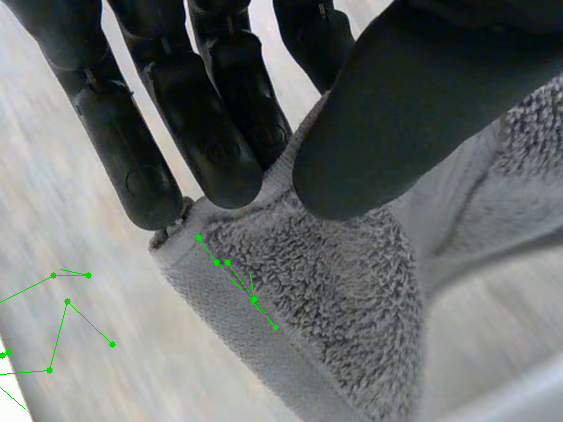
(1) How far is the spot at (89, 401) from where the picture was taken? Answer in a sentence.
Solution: It's about 55.0 cm away.
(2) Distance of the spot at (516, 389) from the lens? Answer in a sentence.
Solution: The spot at (516, 389) sits about 57.3 cm away.
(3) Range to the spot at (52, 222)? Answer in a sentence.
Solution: It's about 57.9 cm away.
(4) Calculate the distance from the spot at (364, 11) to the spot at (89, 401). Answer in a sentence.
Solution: The distance is about 63.4 cm.
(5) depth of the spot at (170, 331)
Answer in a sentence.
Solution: That's 56.8 cm.
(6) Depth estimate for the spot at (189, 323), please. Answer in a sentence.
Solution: It's 57.1 cm away.
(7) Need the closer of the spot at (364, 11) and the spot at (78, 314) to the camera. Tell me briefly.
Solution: Should be the spot at (78, 314).
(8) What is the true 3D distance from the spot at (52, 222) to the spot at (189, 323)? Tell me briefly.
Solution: Estimated: 21.3 cm.
